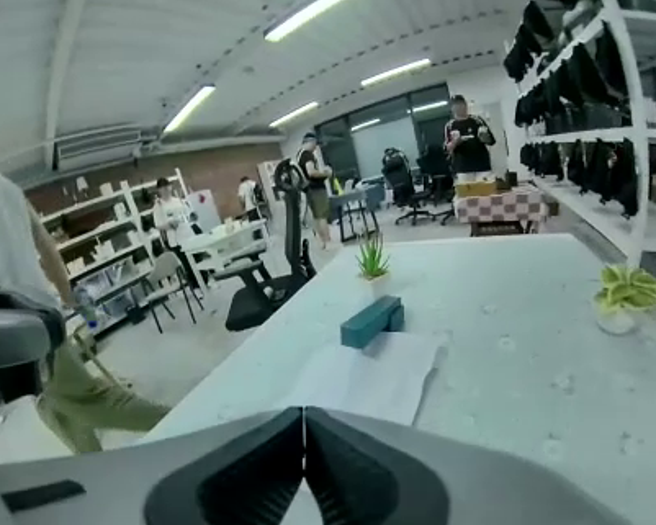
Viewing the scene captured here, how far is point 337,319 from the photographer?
0.417 m

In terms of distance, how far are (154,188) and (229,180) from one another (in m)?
1.648

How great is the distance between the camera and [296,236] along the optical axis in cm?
120.8

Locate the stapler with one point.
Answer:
[373,321]

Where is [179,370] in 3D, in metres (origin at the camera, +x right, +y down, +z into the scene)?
(-1.170, 0.848, 1.617)

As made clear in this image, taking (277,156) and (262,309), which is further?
(277,156)

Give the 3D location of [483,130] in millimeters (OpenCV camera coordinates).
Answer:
(1749, -1491, 2420)

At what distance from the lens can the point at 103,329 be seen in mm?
2618

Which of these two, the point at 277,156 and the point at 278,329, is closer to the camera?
the point at 278,329

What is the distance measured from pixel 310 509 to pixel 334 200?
3.533m

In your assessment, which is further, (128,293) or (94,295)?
(128,293)

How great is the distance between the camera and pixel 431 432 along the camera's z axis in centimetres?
19.3

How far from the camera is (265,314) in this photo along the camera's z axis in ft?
3.967

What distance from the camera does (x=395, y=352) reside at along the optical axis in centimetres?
30.7

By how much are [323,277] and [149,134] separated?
454.8 cm

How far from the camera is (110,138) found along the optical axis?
2651 millimetres

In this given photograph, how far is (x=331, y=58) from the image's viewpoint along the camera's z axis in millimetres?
3396

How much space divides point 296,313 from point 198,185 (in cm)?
474.3
